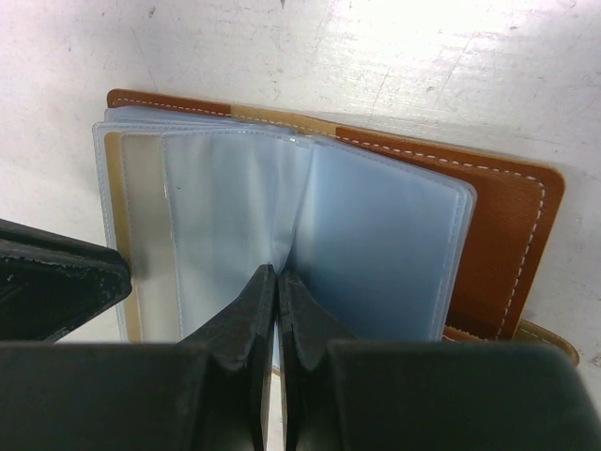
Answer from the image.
The surface at 481,31 appears at a camera distance of 10.1 centimetres.
Measured in 3D, the distance from the surface at 488,276 to the surface at 196,126 is 10.3 centimetres.
The surface at 517,104 has a depth from the camera of 10.3 centimetres.
The surface at 162,248 and the surface at 451,332 differ in depth, and the closer of them is the surface at 451,332.
The real-world distance between the surface at 12,42 and the surface at 481,31 is approximately 20.4 centimetres.
The surface at 517,104 and the surface at 162,248 are 12.7 centimetres apart.
Looking through the camera, the surface at 196,126 is about 13.8 centimetres away.
In terms of distance to the camera, between the surface at 12,42 and the surface at 488,276 the larger belongs to the surface at 12,42.
